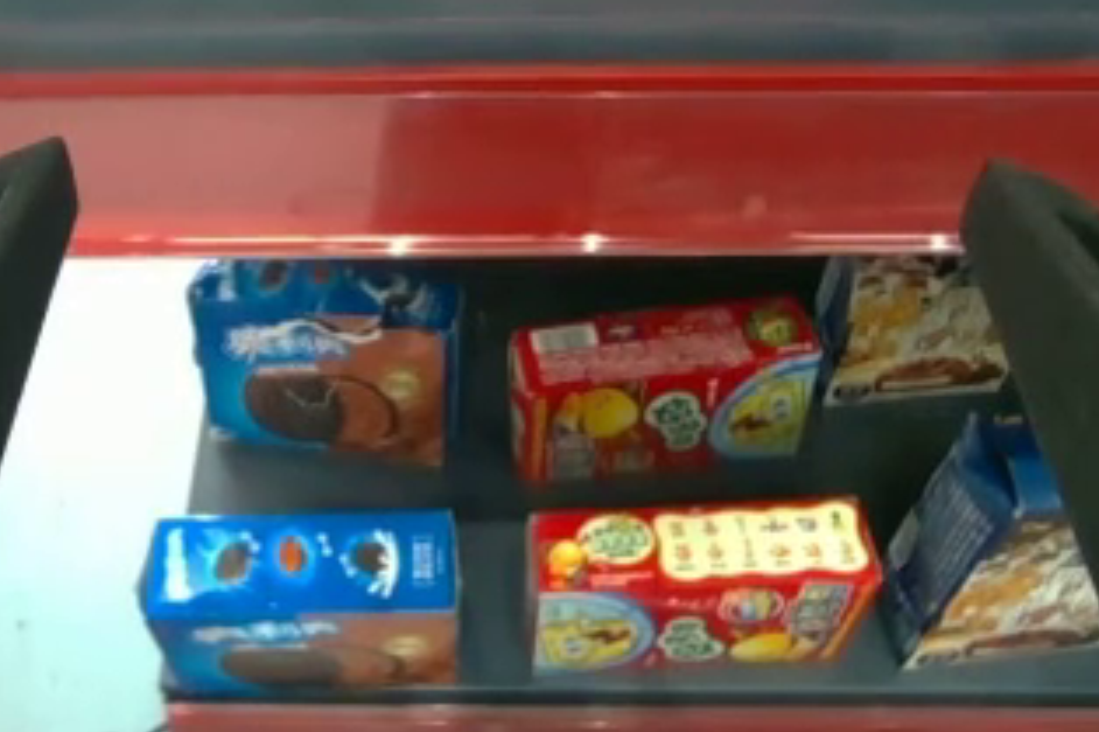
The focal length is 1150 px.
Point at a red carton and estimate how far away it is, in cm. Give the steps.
Location: (726, 579)
Opposite edges: (532, 593), (878, 577)
Size in pixels = sqrt((878 - 532)**2 + (593 - 577)**2) = 346 px
Actual size ~ 14.6 cm
Distance = focal length * actual size / size in pixels = 1150 * 14.6 / 346 = 48.5 cm
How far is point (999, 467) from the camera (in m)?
0.44
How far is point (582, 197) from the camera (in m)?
0.24
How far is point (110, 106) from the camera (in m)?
0.23
